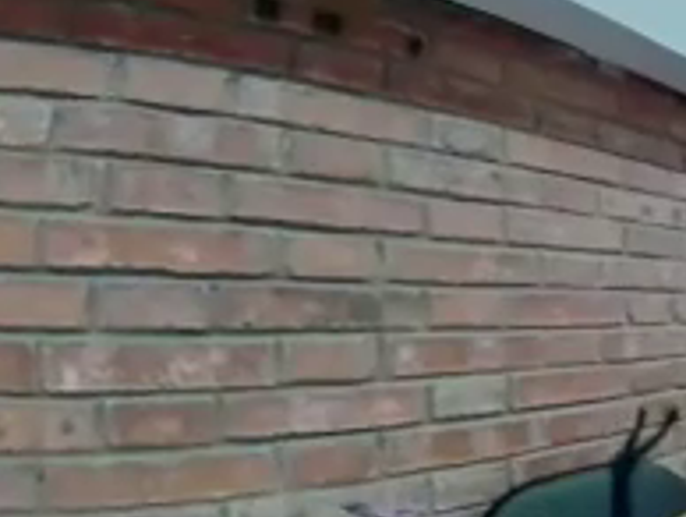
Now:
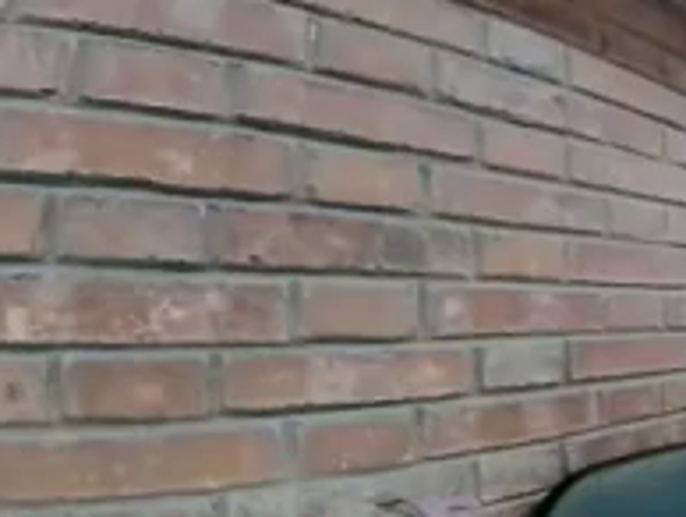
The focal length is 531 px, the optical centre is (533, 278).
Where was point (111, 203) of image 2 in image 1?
[137, 287]
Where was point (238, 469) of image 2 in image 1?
[239, 483]
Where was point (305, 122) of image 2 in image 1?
[282, 216]
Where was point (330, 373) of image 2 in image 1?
[308, 409]
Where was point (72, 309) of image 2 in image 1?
[111, 366]
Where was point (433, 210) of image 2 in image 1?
[387, 277]
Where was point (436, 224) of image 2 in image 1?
[391, 288]
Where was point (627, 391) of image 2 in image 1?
[568, 416]
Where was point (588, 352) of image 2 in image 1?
[529, 385]
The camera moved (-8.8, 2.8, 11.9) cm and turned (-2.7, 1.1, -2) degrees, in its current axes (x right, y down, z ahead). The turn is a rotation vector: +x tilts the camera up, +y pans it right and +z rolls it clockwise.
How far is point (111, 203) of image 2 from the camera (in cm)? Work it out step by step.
Same point in image 1: (137, 287)
Lens distortion: too large to triangulate
Estimated depth: about 32.2 cm
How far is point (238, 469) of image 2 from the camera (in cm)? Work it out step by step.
Same point in image 1: (239, 483)
Lens distortion: too large to triangulate
Estimated depth: about 37.5 cm
